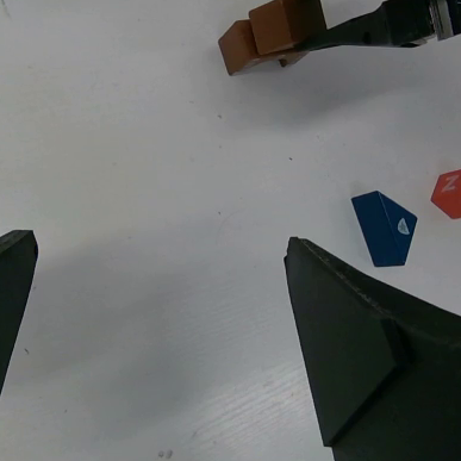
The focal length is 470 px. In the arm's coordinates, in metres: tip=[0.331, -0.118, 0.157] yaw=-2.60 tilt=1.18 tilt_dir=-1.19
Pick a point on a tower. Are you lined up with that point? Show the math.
Tower: pixel (273, 30)
Spot straight below the gripper: (80, 280)
Offset right in the image ≈ 0.107 m
Offset up in the image ≈ 0.162 m
Image right, in the arm's axes = (cos(yaw), sin(yaw)) = (cos(-2.60), sin(-2.60)) = (-0.857, -0.516)
Image up, in the arm's axes = (-sin(yaw), cos(yaw)) = (0.516, -0.857)
Move = offset right · image right + offset up · image up = 0.107 · (-0.857, -0.516) + 0.162 · (0.516, -0.857) = (-0.008, -0.194) m
New position = tip + move = (0.331, -0.118) + (-0.008, -0.194) = (0.323, -0.312) m
Distance to move = √((-0.008)² + (-0.194)²) = 0.194 m
Lined up (within 0.02 m)? 0.194 ≥ 0.02, so no
